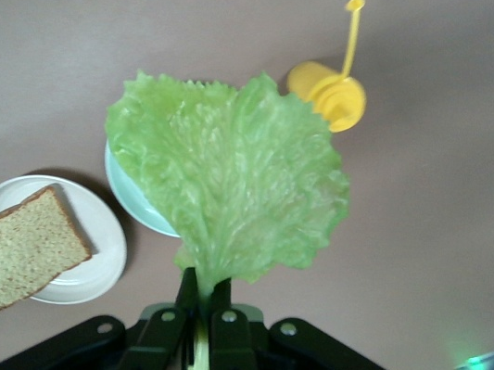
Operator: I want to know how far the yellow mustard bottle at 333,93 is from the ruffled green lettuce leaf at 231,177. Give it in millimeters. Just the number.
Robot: 166
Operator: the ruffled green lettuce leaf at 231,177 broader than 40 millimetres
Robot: yes
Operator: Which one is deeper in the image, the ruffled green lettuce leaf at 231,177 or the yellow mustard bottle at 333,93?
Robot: yellow mustard bottle
